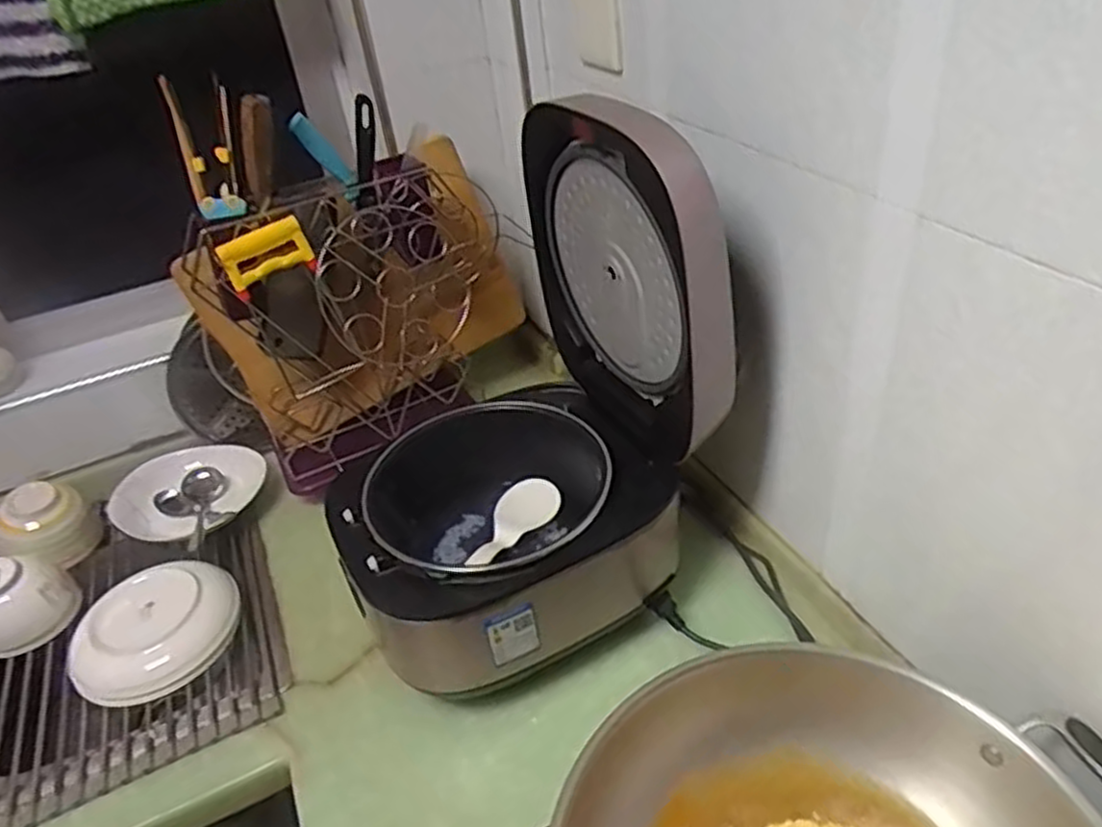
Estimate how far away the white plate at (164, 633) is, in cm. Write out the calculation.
Opposite edges: (70, 681), (236, 582)
Real size ≈ 21.5 cm
Size in the image = sqrt((236 - 70)^2 + (681 - 582)^2) = 193 px
Focal length ≈ 770 px
Distance = focal length * real size / size in the image = 770 * 21.5 / 193 = 85.8 cm
